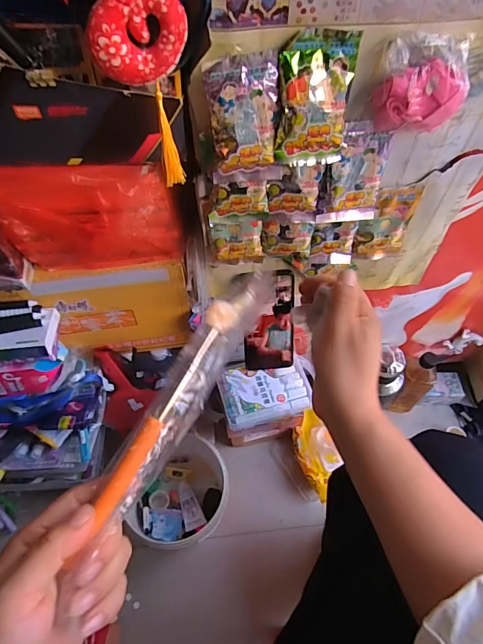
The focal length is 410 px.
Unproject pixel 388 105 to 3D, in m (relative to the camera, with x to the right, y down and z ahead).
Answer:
(0.131, -0.193, 0.362)

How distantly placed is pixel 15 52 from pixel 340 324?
0.33 m

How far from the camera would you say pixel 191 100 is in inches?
14.99

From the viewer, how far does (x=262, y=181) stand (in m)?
0.43

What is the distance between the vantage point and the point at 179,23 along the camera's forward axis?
0.947 feet

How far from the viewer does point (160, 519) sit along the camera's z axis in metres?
0.72

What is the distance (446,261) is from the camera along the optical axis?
1.972 feet

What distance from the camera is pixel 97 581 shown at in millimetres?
250

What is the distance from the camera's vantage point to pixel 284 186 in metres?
0.44

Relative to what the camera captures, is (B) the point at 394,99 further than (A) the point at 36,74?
Yes

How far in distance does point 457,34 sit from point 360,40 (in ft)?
0.28

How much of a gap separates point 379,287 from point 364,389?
1.171 ft

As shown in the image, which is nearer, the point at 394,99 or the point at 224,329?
the point at 224,329

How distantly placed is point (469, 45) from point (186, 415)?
37.9 cm

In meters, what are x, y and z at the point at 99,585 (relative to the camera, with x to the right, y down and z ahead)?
(-0.087, 0.162, 0.250)

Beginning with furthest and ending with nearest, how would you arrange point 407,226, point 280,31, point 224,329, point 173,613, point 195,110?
1. point 173,613
2. point 407,226
3. point 195,110
4. point 280,31
5. point 224,329

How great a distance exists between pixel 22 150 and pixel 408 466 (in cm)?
43.0

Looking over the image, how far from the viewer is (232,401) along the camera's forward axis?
24.54 inches

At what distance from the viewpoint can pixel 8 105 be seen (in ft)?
1.12

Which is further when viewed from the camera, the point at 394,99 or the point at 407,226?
the point at 407,226

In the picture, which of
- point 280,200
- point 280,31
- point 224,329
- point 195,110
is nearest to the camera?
point 224,329

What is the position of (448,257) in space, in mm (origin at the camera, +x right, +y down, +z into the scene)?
(303, -94, 596)

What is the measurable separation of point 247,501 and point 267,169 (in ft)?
2.09
